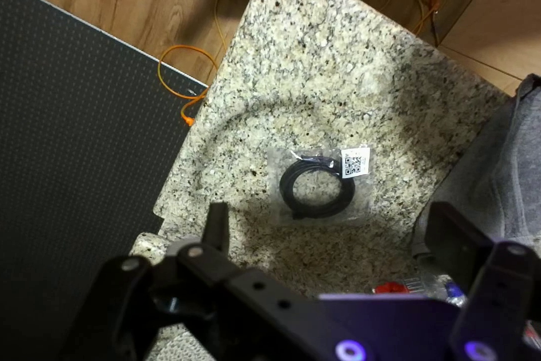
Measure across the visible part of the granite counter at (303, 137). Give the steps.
Actual size ≈ 43.6 cm
Endpoints: (209, 93), (428, 197)
Size in pixels = √((428 − 209)² + (197 − 93)²) = 242 px
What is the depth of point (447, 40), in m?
1.310
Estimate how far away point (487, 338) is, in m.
0.072
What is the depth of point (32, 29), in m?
1.415
